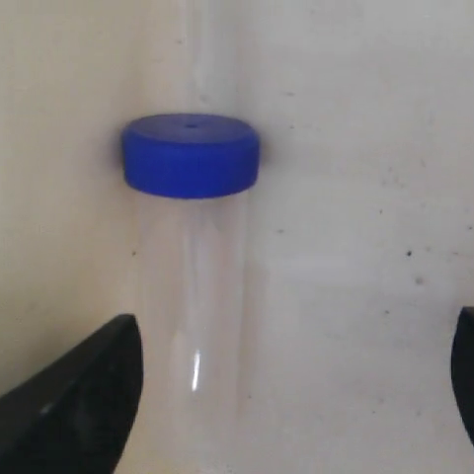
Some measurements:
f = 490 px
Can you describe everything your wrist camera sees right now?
A clear tube with a blue cap lies on a pale, off-white surface marked with small dark specks. The dark tips of my gripper show at the lower left and right edges of the view.
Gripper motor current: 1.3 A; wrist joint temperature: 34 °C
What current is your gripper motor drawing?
1.3 A
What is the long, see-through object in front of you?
A clear capped tube
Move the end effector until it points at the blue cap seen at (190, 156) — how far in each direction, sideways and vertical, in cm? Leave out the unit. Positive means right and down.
(-2.4, -4.6)
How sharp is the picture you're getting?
Somewhat soft and blurry
